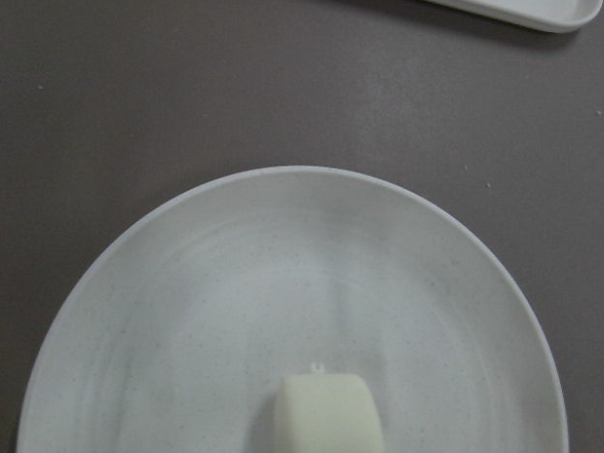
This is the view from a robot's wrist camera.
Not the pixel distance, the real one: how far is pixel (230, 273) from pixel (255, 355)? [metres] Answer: 0.036 metres
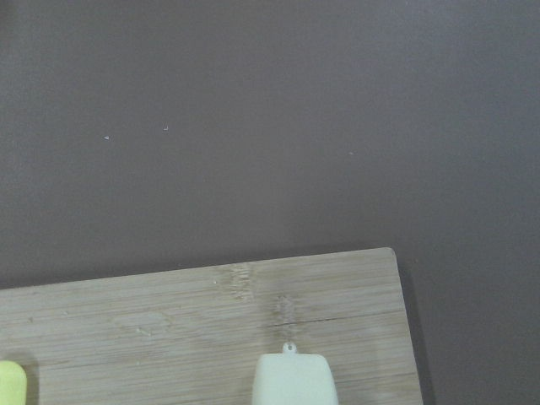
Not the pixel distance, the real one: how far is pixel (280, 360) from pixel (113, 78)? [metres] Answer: 0.199 metres
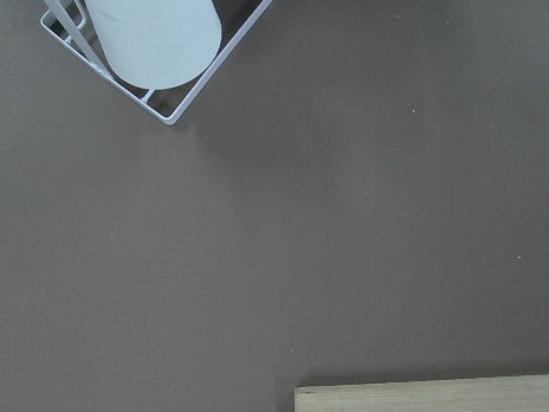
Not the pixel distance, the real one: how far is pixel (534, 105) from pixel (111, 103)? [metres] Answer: 0.327 metres
